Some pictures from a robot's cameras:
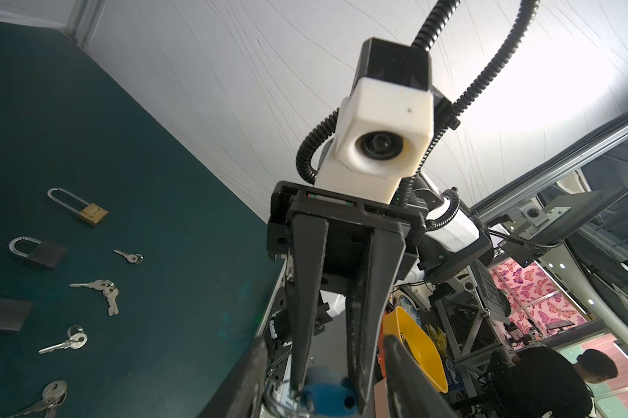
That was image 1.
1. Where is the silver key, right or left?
left
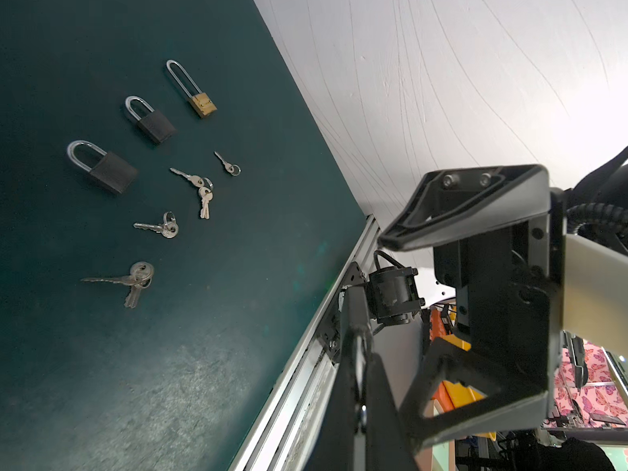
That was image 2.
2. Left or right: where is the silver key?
left
